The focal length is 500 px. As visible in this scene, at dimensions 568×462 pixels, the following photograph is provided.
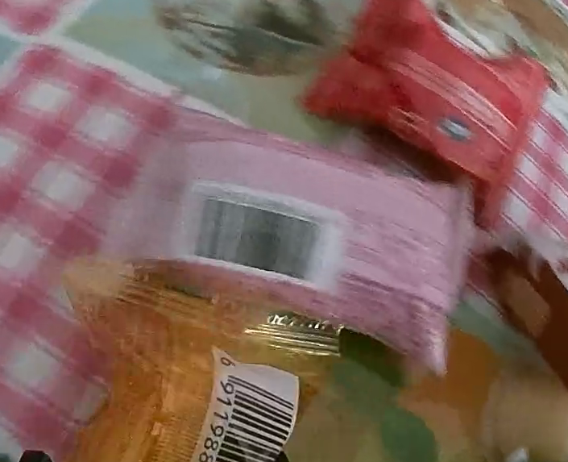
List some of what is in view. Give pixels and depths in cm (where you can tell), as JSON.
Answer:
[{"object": "orange clear-wrapped snack packet", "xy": [151, 427]}, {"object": "pink packet", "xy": [313, 233], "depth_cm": 12.4}]

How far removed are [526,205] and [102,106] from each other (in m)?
0.174

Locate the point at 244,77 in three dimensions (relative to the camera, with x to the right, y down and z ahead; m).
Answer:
(-0.012, -0.058, 0.180)

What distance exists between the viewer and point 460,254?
140mm

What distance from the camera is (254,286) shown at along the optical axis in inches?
4.74

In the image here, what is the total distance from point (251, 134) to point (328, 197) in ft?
0.091

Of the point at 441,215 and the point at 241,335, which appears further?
the point at 441,215

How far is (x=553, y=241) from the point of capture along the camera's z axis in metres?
0.167

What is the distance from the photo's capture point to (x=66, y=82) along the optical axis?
16.1cm

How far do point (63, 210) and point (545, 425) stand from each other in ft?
0.557

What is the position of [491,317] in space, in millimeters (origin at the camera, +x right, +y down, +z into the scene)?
(79, 28, 174)

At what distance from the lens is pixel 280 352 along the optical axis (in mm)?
116

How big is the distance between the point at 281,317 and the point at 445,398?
7.5 centimetres

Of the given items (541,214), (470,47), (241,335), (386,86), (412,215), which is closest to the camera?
(241,335)

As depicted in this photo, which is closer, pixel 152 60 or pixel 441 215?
pixel 441 215

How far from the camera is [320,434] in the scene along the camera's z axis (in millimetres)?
141

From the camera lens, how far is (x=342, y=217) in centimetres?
12.7

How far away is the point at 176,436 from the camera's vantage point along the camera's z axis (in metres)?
0.089
